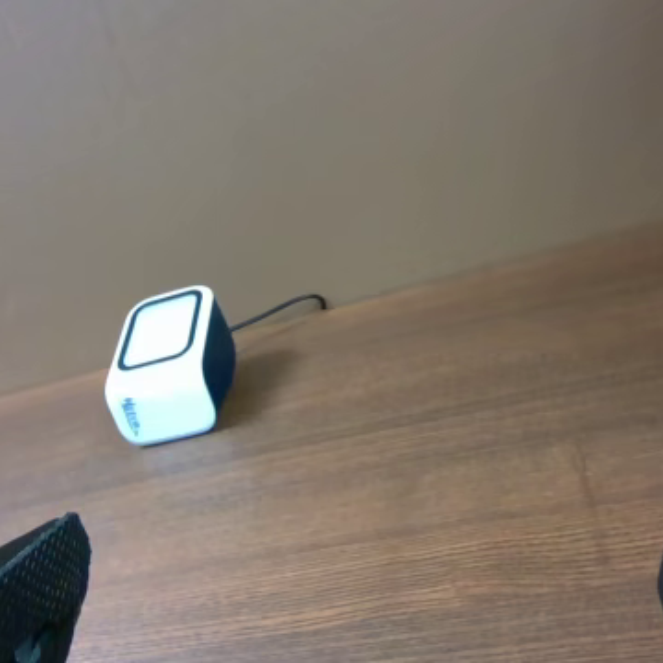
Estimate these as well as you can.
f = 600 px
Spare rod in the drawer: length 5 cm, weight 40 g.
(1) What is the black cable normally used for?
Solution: Carrying power or signals
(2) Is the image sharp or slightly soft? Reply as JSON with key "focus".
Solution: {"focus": "slightly soft"}
(3) What's the along-axis gap between the gripper tips and the spot located at (174, 365) in cm? Round it.
Solution: 35
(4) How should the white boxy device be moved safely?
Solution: Grip its sides gently, without tugging the cable
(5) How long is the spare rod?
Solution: 5 cm
(6) left or right of the gripper, the spot located at (174, 365)?
Solution: left
